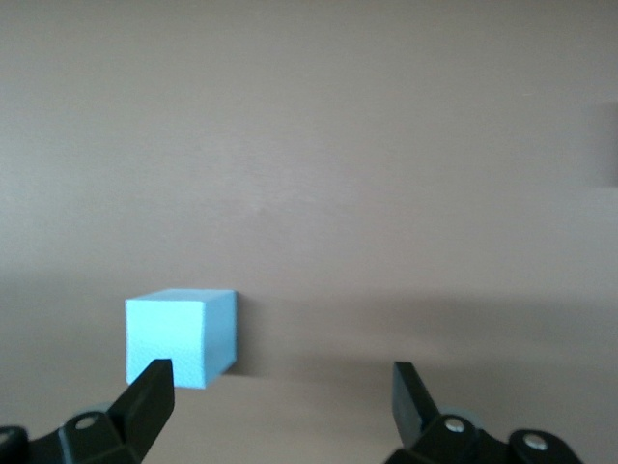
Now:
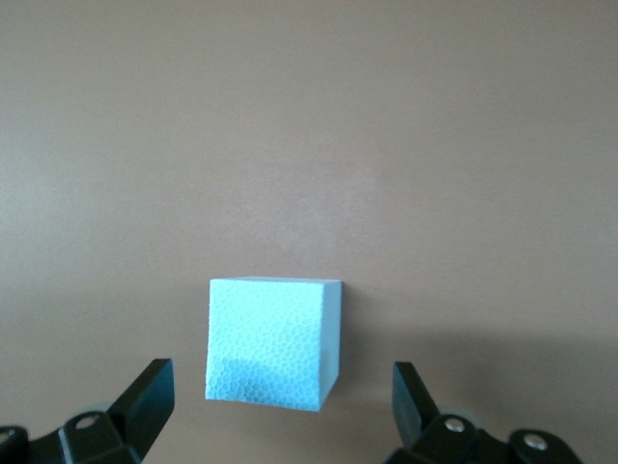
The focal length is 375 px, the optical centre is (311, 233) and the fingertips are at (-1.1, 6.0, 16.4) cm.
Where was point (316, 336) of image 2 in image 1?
[201, 338]
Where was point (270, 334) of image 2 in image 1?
[170, 338]
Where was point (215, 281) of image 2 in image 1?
[130, 302]
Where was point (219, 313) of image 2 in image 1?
[135, 324]
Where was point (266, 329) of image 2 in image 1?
[167, 334]
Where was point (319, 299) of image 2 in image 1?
[202, 313]
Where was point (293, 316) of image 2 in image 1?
[185, 325]
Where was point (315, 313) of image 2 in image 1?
[200, 323]
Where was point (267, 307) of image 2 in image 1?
[167, 319]
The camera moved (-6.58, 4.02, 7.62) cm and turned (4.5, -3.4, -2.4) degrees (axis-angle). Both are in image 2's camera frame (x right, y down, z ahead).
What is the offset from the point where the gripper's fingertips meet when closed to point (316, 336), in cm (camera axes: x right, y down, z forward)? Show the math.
In image 1: (201, 338)
Lens distortion: small
Without the rotation = (201, 338) rotated by (-4.5, 3.4, 2.4) degrees = (217, 364)
Shift in x = 217 − 316 = -99 px
Pixels from centre = 217 − 311 = -94 px
Depth = (focal length × move right − pixels from centre × move ahead) ÷ shift = (375 × (-6.58) − (-94) × 7.62) ÷ (-99) = (-2467.5 − (-716.28)) ÷ (-99) = -1751.22 ÷ (-99) = 17.7 cm
Right of the camera = (x − centre x) × depth ÷ focal length = (316 − 311) × 17.7 ÷ 375 = 0.2 cm
Down from the camera = (y − centre y) × depth ÷ focal length = (336 − 233) × 17.7 ÷ 375 = 4.9 cm
From the fingertips = (right, down, depth) − fingertips = (0.2, 4.9, 17.7) − (-1.1, 6.0, 16.4) = (1.3, -1.1, 1.3) cm
Is that point where the fingertips would close? maybe
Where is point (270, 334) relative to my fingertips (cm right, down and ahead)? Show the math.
In image 1: (170, 338)
Lens distortion: small
Without the rotation = (170, 338) rotated by (-4.5, 3.4, 2.4) degrees = (187, 362)
Shift in x = 187 − 270 = -83 px
Pixels from centre = 187 − 311 = -124 px
Depth = (focal length × move right − pixels from centre × move ahead) ÷ shift = (375 × (-6.58) − (-124) × 7.62) ÷ (-83) = (-2467.5 − (-944.88)) ÷ (-83) = -1522.62 ÷ (-83) = 18.3 cm
Right of the camera = (x − centre x) × depth ÷ focal length = (270 − 311) × 18.3 ÷ 375 = -2.0 cm
Down from the camera = (y − centre y) × depth ÷ focal length = (334 − 233) × 18.3 ÷ 375 = 4.9 cm
From the fingertips = (right, down, depth) − fingertips = (-2.0, 4.9, 18.3) − (-1.1, 6.0, 16.4) = (-0.9, -1.1, 1.9) cm
Is that point where the fingertips would close? no
